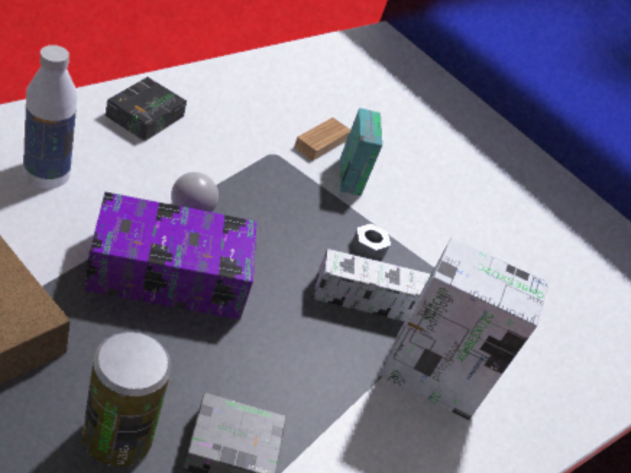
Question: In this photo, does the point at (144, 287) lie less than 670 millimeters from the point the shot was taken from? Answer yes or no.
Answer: No

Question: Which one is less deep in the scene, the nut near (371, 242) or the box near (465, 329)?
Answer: The box

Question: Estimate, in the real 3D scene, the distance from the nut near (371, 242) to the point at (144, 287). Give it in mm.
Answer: Approximately 314 millimeters

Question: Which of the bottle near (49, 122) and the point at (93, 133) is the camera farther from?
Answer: The point at (93, 133)

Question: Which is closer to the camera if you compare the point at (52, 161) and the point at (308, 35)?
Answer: The point at (52, 161)

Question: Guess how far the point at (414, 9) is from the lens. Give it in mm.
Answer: Approximately 1440 millimeters

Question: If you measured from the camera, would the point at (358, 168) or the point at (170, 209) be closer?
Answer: The point at (170, 209)

